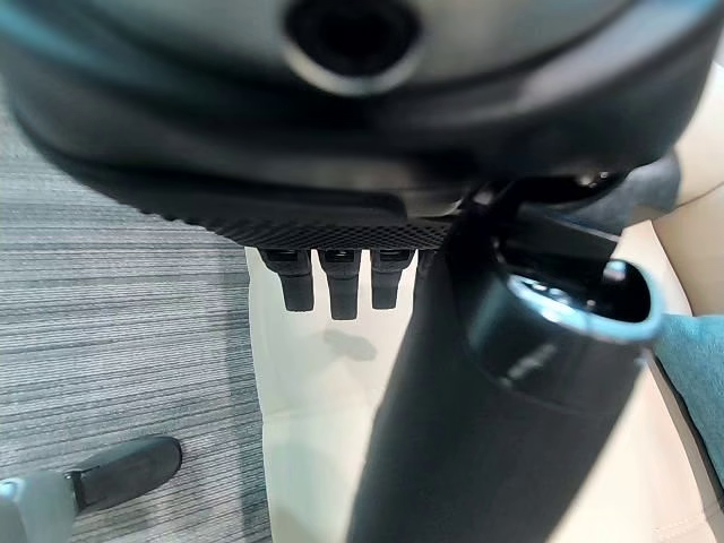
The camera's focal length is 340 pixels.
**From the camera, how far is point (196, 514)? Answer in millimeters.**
About 547 mm.

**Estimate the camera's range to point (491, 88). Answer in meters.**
Approximately 0.049 m.

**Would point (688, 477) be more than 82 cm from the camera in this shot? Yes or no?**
No

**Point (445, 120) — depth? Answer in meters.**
About 0.051 m from the camera.

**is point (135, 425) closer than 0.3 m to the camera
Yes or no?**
No

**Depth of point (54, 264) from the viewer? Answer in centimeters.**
I'd say 56.7 cm.

